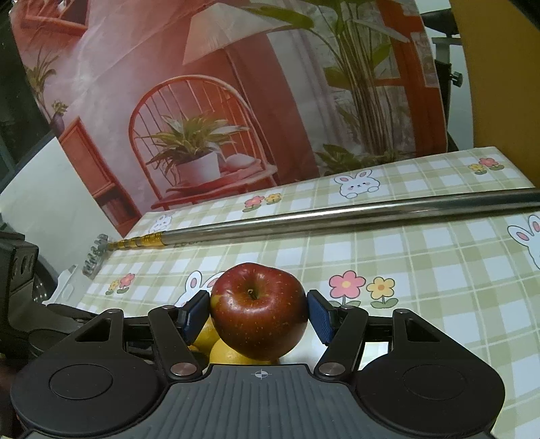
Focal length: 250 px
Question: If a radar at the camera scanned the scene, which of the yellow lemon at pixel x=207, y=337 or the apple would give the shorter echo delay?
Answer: the apple

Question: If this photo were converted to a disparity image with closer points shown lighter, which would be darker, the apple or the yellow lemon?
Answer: the yellow lemon

